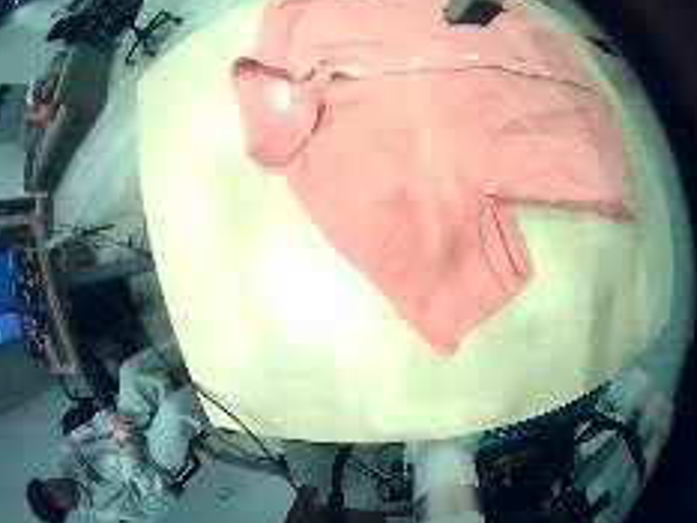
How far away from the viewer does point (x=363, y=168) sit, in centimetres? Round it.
Roughly 23 cm from the viewpoint.
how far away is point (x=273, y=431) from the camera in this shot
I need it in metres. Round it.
Point (x=273, y=431) sits about 0.29 m away.
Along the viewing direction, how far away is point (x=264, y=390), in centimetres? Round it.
Close to 29 cm.
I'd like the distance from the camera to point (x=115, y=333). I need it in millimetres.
1034 mm from the camera.
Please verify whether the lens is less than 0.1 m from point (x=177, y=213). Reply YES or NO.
NO
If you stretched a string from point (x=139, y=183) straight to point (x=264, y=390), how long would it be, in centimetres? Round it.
It's about 174 cm.
